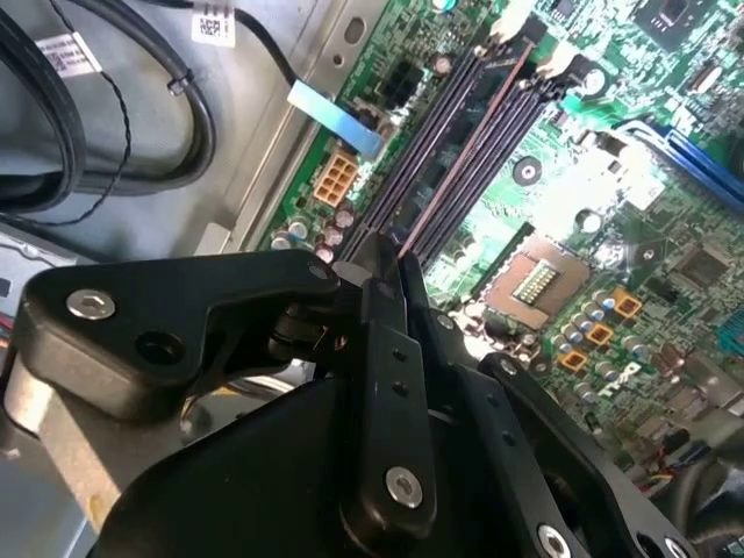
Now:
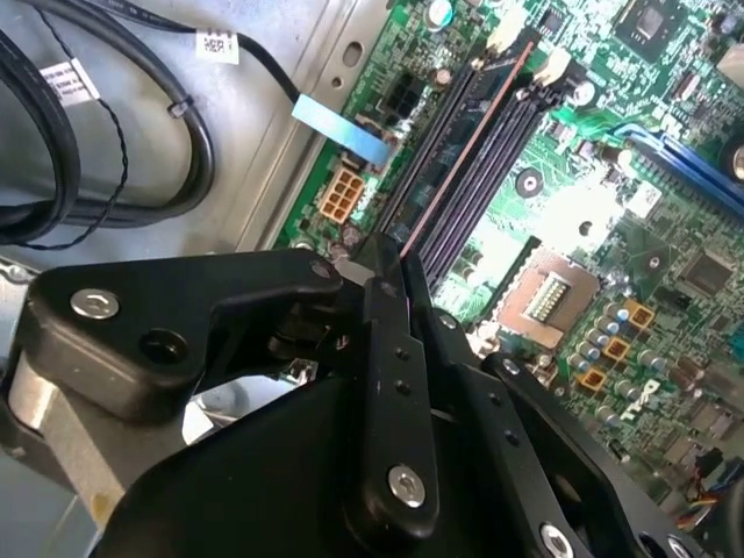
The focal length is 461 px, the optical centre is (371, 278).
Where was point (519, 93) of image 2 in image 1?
[521, 82]
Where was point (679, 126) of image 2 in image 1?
[692, 119]
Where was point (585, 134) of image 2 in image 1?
[590, 124]
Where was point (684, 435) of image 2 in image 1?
[658, 413]
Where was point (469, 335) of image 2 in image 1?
[456, 312]
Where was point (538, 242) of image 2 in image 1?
[532, 229]
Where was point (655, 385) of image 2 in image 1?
[635, 367]
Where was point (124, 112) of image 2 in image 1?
[127, 83]
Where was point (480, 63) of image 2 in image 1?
[483, 50]
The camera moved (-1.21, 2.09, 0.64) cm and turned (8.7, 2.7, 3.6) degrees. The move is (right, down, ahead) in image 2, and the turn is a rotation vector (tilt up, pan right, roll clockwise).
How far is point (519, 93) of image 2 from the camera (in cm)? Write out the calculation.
In image 1: (521, 82)
Lens distortion: small
Without the rotation = (521, 82) rotated by (-8.7, -2.7, -3.6) degrees = (481, 155)
Disparity in y = 155 - 93 = 62 px
Pixels from centre = 155 - 278 = -123 px
Depth = (focal length × move down - pixels from centre × move ahead) / disparity = (461 × 2.09 - (-123) × 0.64) / 62 = (963.49 - (-78.72)) / 62 = 1042.21 / 62 = 16.8 cm
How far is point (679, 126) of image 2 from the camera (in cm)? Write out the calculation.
In image 1: (692, 119)
Lens distortion: small
Without the rotation = (692, 119) rotated by (-8.7, -2.7, -3.6) degrees = (641, 180)
Disparity in y = 180 - 126 = 54 px
Pixels from centre = 180 - 278 = -98 px
Depth = (focal length × move down - pixels from centre × move ahead) / disparity = (461 × 2.09 - (-98) × 0.64) / 54 = (963.49 - (-62.72)) / 54 = 1026.21 / 54 = 19.0 cm
